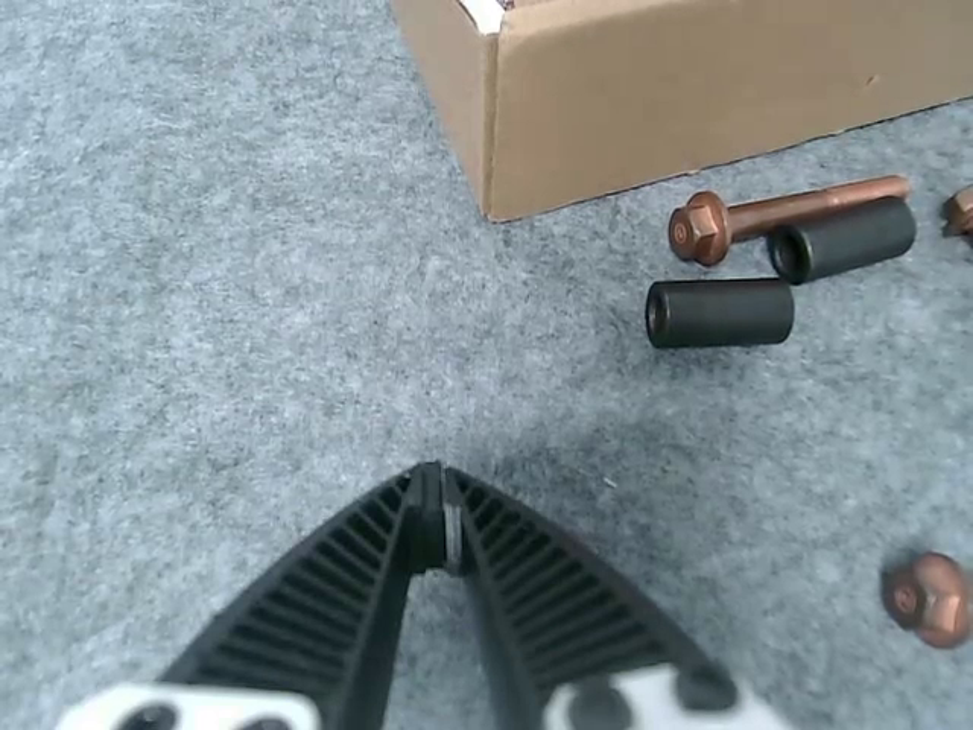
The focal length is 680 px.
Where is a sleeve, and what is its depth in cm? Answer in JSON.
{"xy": [718, 312], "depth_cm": 17.7}
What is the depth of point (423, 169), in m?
0.21
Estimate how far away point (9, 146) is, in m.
0.21
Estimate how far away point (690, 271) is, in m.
0.20
